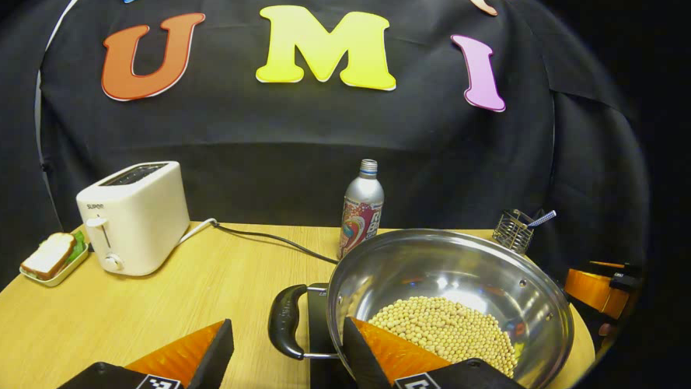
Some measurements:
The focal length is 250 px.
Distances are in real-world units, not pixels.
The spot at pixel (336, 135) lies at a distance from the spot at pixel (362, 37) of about 0.340 meters.
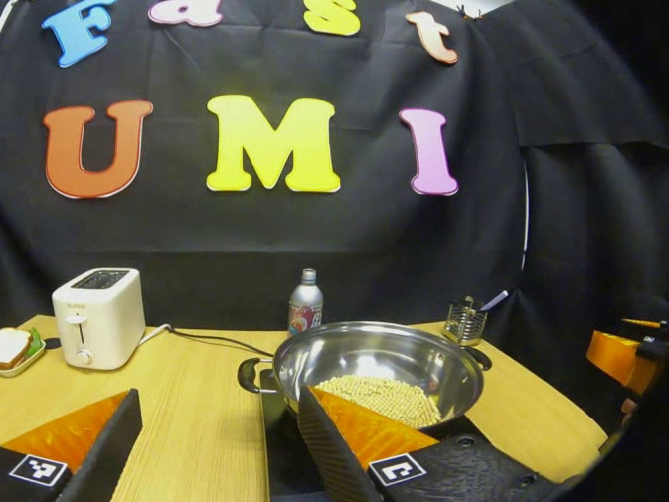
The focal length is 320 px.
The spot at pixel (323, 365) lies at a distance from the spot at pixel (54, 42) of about 1.204 meters.
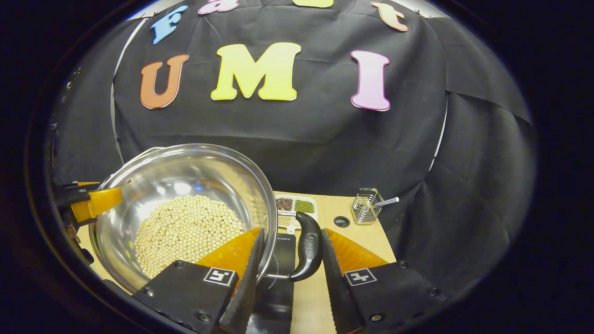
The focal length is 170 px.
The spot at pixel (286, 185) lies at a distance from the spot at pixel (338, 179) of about 0.243 meters.
